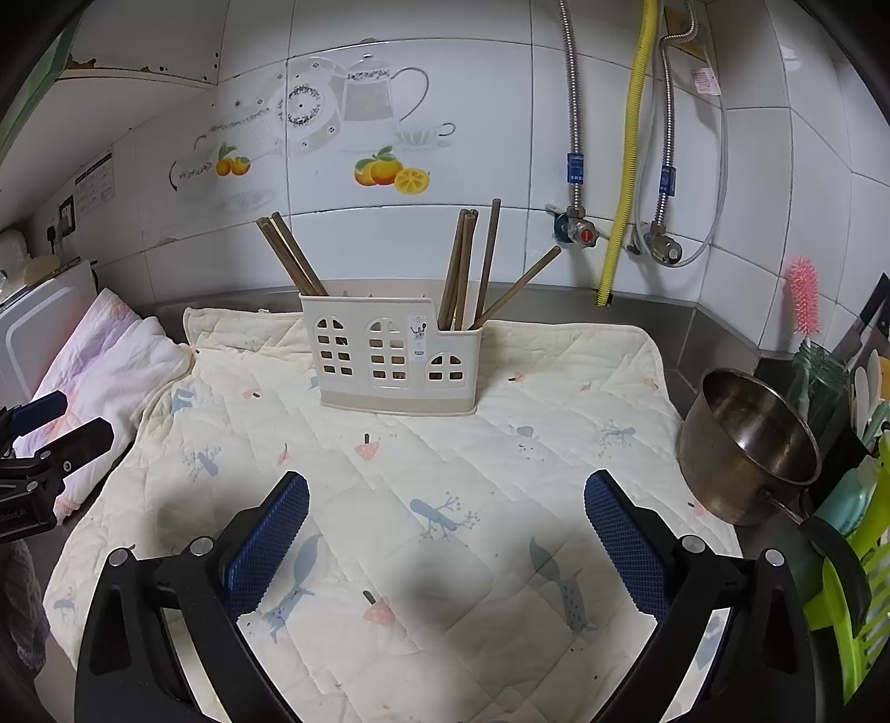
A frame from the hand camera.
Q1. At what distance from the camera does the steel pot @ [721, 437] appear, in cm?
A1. Approx. 23.2 cm.

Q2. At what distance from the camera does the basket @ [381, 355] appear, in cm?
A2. Approx. 36.0 cm.

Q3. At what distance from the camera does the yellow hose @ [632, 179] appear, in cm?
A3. Approx. 34.4 cm.

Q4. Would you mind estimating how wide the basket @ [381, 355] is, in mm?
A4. Approx. 187 mm.

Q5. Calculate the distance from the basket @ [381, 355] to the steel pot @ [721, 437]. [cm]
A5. Approx. 35.2 cm.

